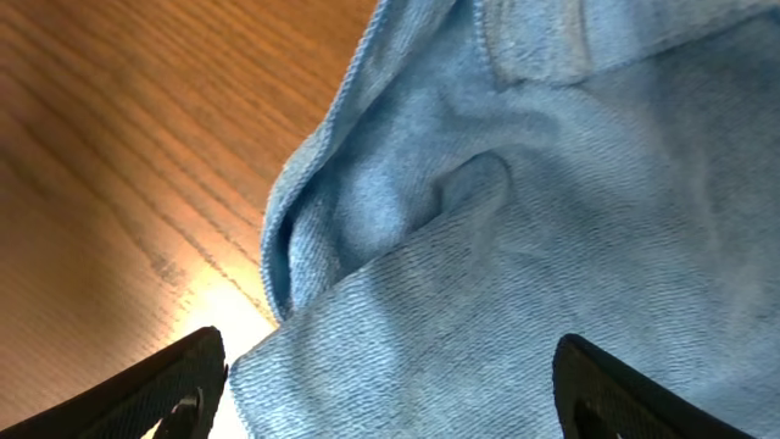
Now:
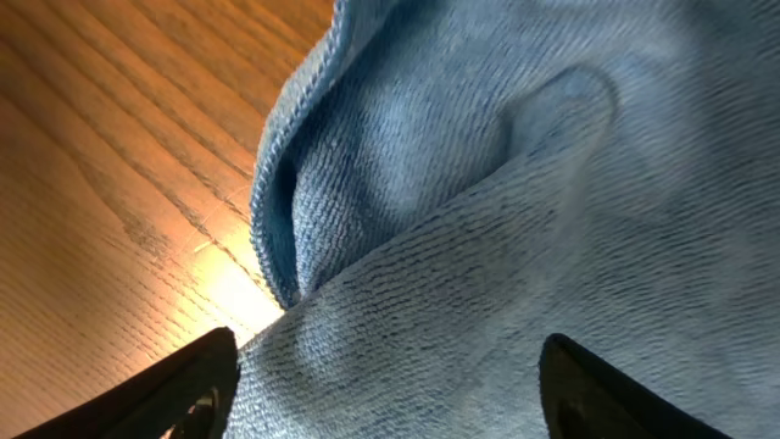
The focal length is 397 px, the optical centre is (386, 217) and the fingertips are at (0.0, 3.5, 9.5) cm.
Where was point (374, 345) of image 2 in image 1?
[347, 340]
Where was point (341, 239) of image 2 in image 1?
[324, 270]
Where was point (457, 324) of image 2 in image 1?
[404, 326]
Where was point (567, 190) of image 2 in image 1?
[477, 235]
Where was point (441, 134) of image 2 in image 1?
[394, 197]
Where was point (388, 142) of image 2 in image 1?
[357, 201]
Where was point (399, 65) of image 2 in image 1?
[365, 148]
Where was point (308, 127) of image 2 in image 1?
[303, 193]
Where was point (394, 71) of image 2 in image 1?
[362, 152]
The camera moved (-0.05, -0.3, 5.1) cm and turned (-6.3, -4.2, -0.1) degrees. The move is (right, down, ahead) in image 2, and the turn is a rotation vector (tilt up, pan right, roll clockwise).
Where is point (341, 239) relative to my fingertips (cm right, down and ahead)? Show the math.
In image 1: (324, 270)
Lens distortion: small, but the parallax is too slight for a reliable depth
Depth by eye ~ 12.0 cm
Right of the camera = (x - centre x) * depth / focal length = (341 - 386) * 12.0 / 397 = -1.4 cm
Down from the camera = (y - centre y) * depth / focal length = (239 - 217) * 12.0 / 397 = 0.7 cm
Offset = (right, down, depth) - fingertips = (-1.4, 0.7, 12.0) - (0.0, 3.5, 9.5) = (-1.4, -2.8, 2.5) cm
If I closed now, would that point be between the fingertips? no
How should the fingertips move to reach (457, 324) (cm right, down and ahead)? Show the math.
In image 1: (404, 326)
Lens distortion: small
Corrected for the turn = (404, 326) rotated by (6.3, 4.2, 0.1) degrees = (432, 281)
Disparity in y = 281 - 324 = -43 px
Pixels from centre = 281 - 217 = 64 px
Depth = (focal length * move down - pixels from centre * move ahead) / disparity = (397 * (-0.3) - 64 * 5.1) / (-43) = (-119.1 - 326.4) / (-43) = -445.5 / (-43) = 10.4 cm
Right of the camera = (x - centre x) * depth / focal length = (457 - 386) * 10.4 / 397 = 1.9 cm
Down from the camera = (y - centre y) * depth / focal length = (324 - 217) * 10.4 / 397 = 2.8 cm
Offset = (right, down, depth) - fingertips = (1.9, 2.8, 10.4) - (0.0, 3.5, 9.5) = (1.9, -0.7, 0.9) cm
If I closed now, would that point be between the fingertips? maybe
